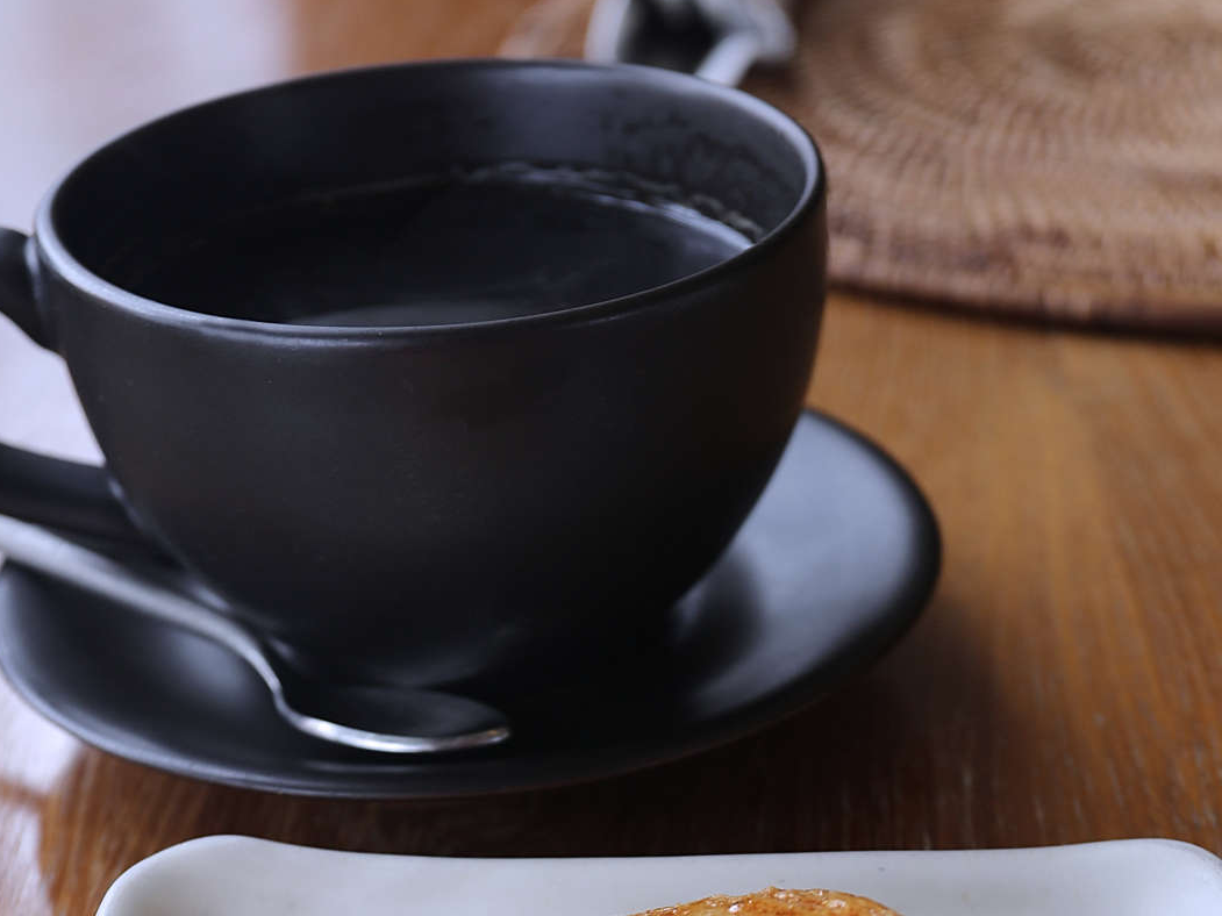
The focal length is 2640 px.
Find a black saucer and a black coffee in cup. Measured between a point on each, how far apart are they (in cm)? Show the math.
Black saucer: pixel (586, 728), depth ≈ 37.6 cm
Black coffee in cup: pixel (440, 249), depth ≈ 41.4 cm
Difference across the image ≈ 7.7 cm
Depth difference = 41.4 - 37.6 = 3.8 cm
Total distance = √(difference across the image² + depth difference²) = √(7.7² + 3.8²) = 8.6 cm
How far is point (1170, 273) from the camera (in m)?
0.521
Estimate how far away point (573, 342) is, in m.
0.349
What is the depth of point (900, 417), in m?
0.494
